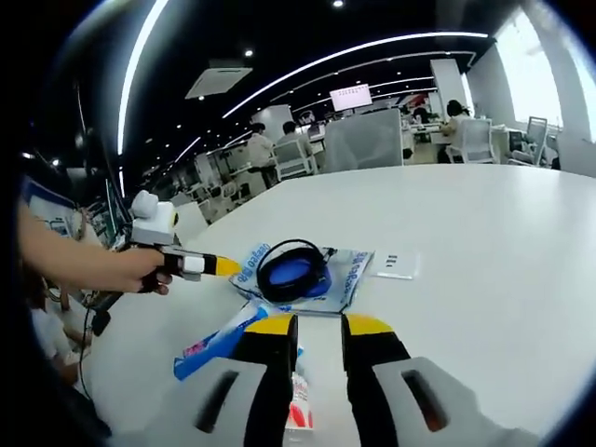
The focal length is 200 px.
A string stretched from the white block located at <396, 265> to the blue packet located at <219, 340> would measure 0.245 m.
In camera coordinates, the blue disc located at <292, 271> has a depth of 0.292 m.
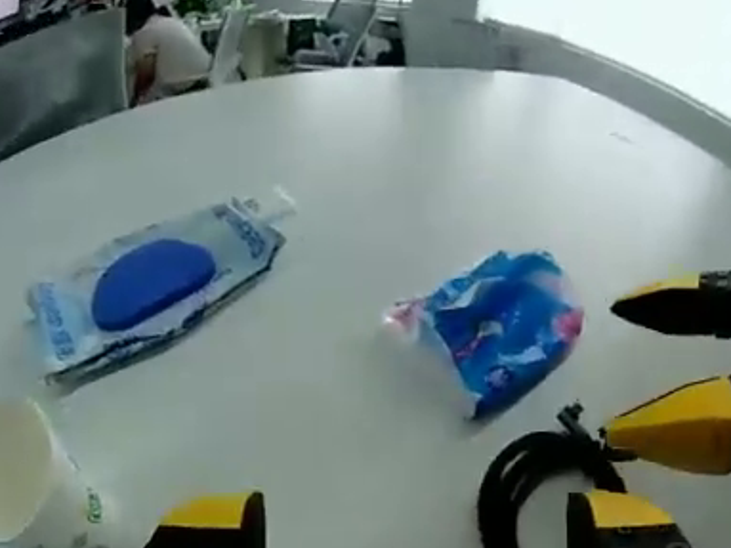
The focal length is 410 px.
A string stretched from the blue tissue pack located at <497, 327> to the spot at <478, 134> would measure 0.396 m.
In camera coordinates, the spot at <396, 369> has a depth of 0.261 m.
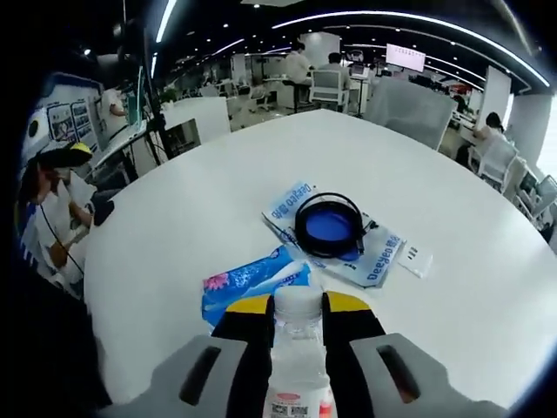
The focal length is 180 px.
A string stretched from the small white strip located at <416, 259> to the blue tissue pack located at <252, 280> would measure 0.257 m.
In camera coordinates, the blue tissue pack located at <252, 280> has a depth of 0.210 m.
